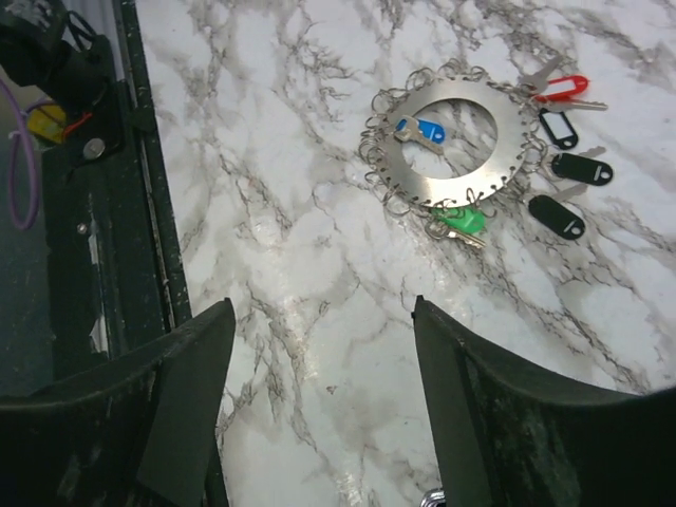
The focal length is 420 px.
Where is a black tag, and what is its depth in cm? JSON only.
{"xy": [547, 211], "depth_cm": 34.1}
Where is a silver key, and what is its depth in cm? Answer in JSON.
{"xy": [412, 132], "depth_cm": 39.5}
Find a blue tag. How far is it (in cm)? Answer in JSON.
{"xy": [433, 131], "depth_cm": 39.2}
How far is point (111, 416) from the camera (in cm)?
7.2
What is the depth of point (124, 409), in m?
0.076
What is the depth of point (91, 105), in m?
0.503
